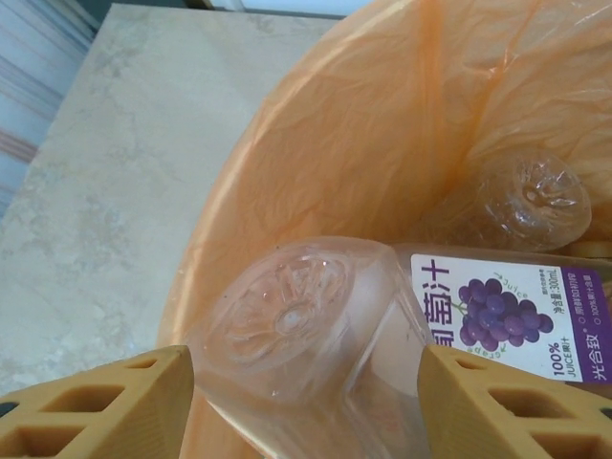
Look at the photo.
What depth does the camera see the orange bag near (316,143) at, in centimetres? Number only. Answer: 14.6
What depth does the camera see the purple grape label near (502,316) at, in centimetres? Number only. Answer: 16.9
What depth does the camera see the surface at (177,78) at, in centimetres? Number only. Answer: 56.5
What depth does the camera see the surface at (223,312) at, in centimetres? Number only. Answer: 12.6
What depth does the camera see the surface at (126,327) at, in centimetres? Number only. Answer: 47.5
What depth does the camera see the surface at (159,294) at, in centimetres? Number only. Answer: 47.4
